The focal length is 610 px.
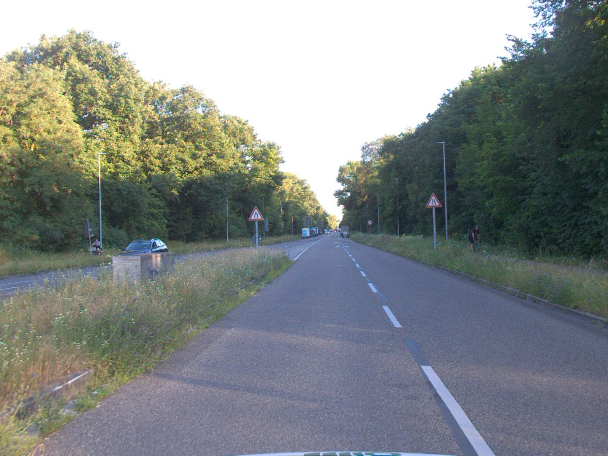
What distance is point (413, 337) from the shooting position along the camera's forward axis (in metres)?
9.16

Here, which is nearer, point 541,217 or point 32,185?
point 541,217

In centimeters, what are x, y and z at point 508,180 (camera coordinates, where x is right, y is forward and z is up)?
(1073, 3194, 239)

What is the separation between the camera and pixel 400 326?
1019 centimetres

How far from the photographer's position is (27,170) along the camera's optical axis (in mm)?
48814

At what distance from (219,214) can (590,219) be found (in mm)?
56051

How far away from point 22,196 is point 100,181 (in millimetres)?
8019

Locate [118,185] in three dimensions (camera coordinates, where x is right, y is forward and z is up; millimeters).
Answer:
(-17884, 59749, 3930)

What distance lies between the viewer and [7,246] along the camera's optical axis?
43201 mm

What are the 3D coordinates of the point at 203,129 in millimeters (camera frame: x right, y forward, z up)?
(-12761, 78326, 11979)

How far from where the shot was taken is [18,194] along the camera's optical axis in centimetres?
4656

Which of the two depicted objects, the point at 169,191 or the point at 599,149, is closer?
the point at 599,149

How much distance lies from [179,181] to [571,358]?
68718 mm

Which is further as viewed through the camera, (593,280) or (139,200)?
(139,200)

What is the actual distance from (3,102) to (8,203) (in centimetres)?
733

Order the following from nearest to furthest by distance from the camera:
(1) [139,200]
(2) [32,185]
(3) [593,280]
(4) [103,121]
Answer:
1. (3) [593,280]
2. (2) [32,185]
3. (1) [139,200]
4. (4) [103,121]

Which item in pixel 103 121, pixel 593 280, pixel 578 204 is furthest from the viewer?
pixel 103 121

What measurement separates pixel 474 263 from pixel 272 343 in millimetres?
14457

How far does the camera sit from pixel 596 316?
10857 mm

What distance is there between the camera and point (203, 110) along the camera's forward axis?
77.3m

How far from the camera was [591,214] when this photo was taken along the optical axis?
2321cm

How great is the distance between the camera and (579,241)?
2538cm

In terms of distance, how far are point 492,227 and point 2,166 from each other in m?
34.4
